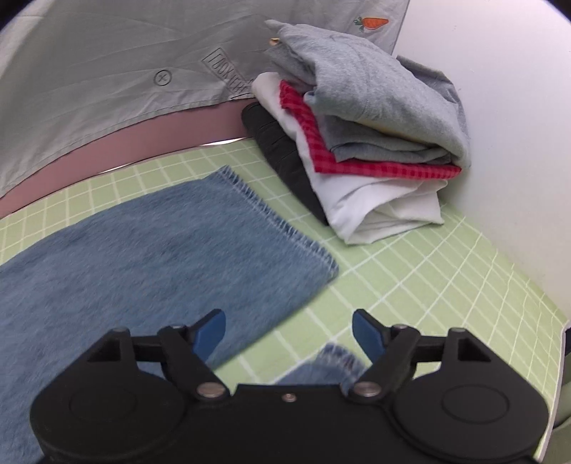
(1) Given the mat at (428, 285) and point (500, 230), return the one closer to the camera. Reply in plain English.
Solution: The mat at (428, 285) sits closer.
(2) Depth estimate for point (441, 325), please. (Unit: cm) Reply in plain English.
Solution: Maybe 25.2 centimetres.
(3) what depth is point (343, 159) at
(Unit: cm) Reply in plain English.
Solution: Maybe 27.7 centimetres.
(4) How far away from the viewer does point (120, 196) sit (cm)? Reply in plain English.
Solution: Somewhere near 29.0 centimetres.
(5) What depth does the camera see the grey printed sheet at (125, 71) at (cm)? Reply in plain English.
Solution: The camera is 26.4 centimetres from the grey printed sheet at (125, 71).
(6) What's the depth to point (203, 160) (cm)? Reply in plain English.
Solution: Maybe 38.2 centimetres.
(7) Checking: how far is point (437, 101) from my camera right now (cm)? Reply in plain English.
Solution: Looks like 28.2 centimetres.
